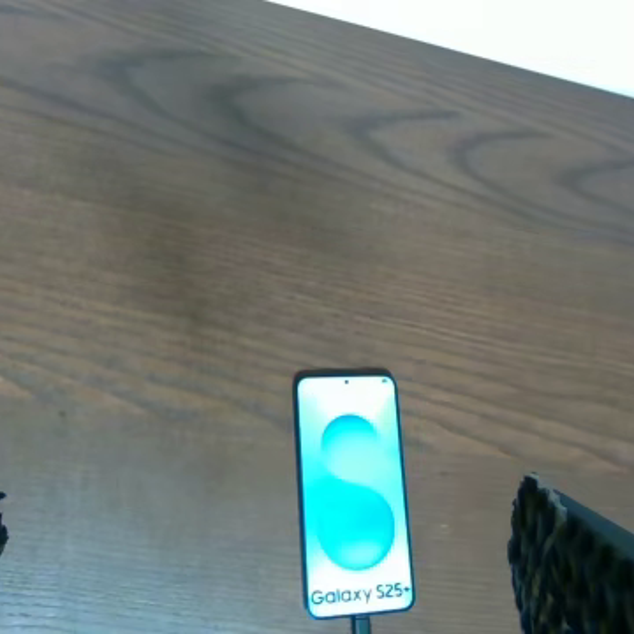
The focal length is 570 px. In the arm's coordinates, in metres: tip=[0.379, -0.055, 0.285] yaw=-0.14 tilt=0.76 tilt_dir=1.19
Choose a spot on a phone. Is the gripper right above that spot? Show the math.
Phone: at (356, 553)
Spot straight below the gripper: (157, 490)
Gap right in the picture ~ 0.133 m
Gap up in the picture ~ -0.039 m
Picture right, in the arm's axes = (cos(yaw), sin(yaw)) = (cos(-0.14), sin(-0.14)) = (0.990, -0.140)
Picture up, in the arm's axes = (-sin(yaw), cos(yaw)) = (0.140, 0.990)
Move = gap right * picture right + gap up * picture up = 0.133 * (0.990, -0.140) + (-0.039) * (0.140, 0.990) = (0.126, -0.057) m
New position = tip + move = (0.379, -0.055) + (0.126, -0.057) = (0.505, -0.112) m
Distance to move = sqrt(0.126**2 + (-0.057)**2) = 0.138 m
Lined up (within 0.02 m)? 0.138 >= 0.02, so no
